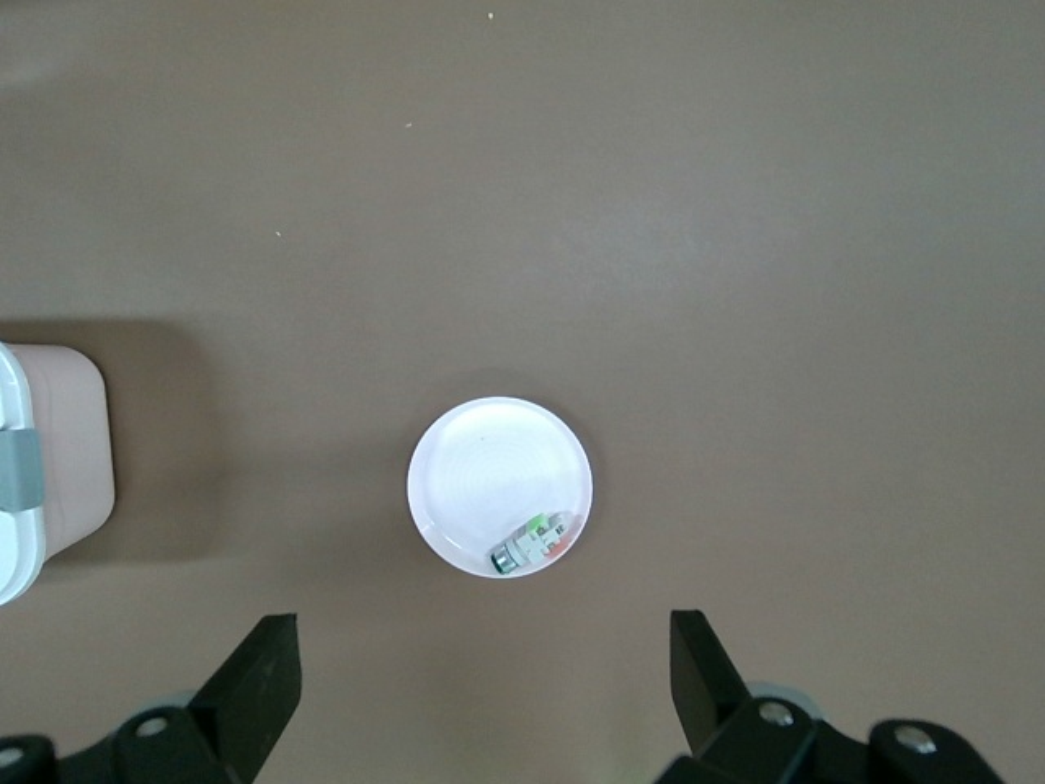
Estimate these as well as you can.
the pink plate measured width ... 0.18 m
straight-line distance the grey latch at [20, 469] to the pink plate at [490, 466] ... 0.40 m
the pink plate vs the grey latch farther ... the pink plate
